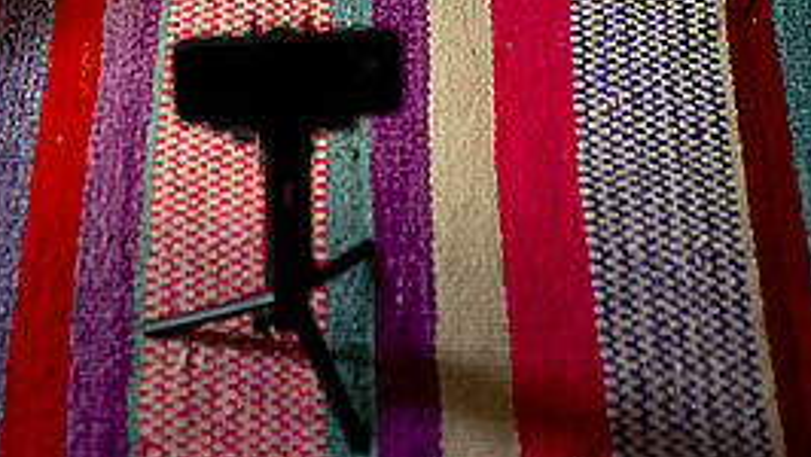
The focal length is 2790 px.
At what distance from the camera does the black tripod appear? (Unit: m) Approximately 1.63 meters.
